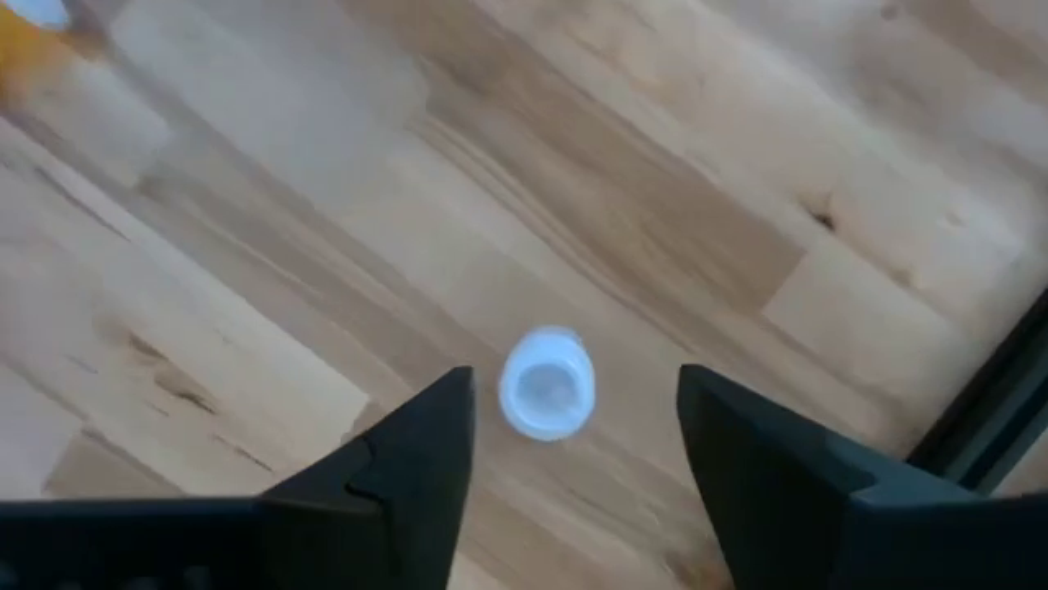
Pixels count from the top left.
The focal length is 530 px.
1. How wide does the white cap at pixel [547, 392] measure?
41mm.
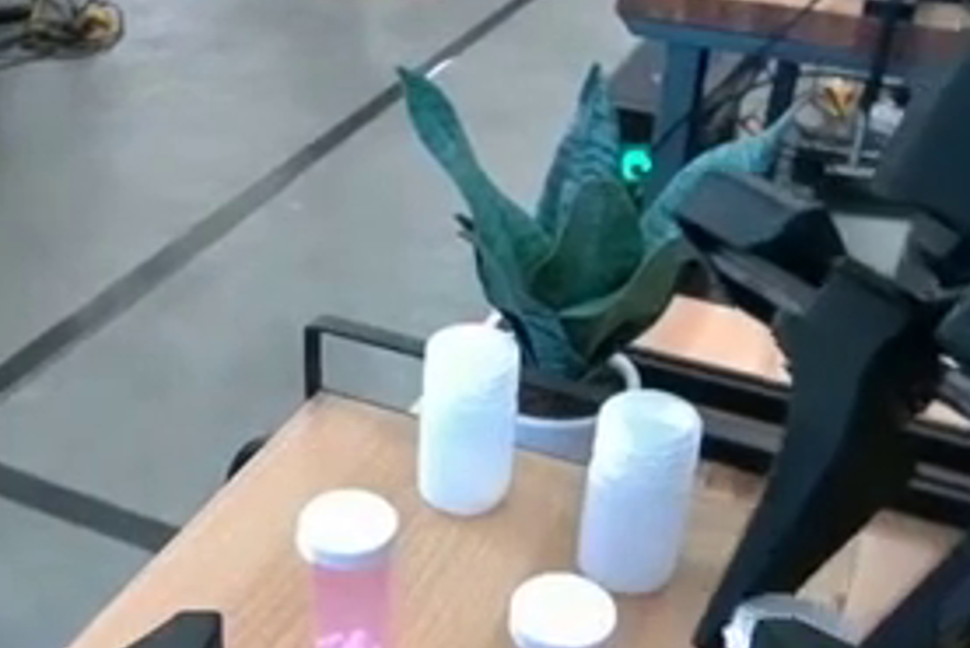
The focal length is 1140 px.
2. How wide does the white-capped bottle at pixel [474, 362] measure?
32mm.
